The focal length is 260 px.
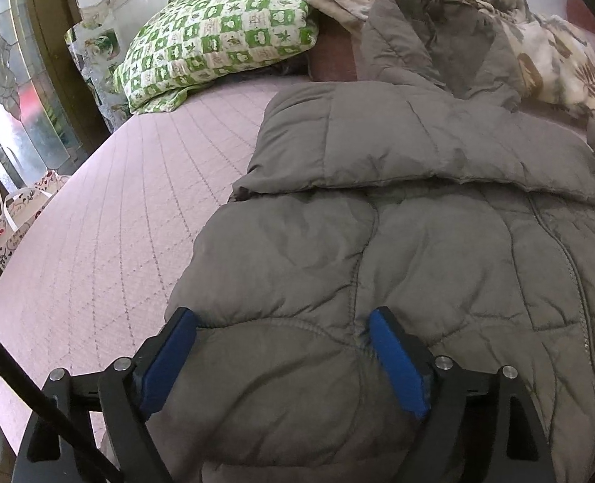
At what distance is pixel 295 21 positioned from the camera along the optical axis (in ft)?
1.041

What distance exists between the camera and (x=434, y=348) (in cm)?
8.5

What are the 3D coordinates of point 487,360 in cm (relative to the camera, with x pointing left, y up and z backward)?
(-7.8, -4.8, -7.4)

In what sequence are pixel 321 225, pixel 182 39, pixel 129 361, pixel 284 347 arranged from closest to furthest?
pixel 129 361, pixel 284 347, pixel 321 225, pixel 182 39

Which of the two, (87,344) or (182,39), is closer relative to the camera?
(87,344)

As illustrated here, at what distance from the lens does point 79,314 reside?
0.492ft

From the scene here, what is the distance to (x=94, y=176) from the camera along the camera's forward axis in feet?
1.128

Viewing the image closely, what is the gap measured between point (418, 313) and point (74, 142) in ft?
3.576

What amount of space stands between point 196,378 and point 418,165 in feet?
0.513

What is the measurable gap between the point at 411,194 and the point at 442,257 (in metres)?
0.052

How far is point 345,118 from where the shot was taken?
0.167 metres

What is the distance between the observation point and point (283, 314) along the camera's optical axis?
4.17 inches

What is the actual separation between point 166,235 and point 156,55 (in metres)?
0.497

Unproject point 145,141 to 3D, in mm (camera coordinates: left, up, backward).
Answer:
(279, 186, -387)

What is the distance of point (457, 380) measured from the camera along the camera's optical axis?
0.058 metres

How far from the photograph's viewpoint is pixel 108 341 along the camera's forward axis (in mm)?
133

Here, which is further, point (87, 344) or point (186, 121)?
point (186, 121)

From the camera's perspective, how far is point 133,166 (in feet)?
1.046

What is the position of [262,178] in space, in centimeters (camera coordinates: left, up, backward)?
(2.2, 4.1, -16.2)

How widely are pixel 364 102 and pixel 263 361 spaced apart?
194mm

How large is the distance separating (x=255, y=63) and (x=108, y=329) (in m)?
0.504

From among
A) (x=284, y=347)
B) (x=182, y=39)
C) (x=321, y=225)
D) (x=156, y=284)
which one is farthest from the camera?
(x=182, y=39)
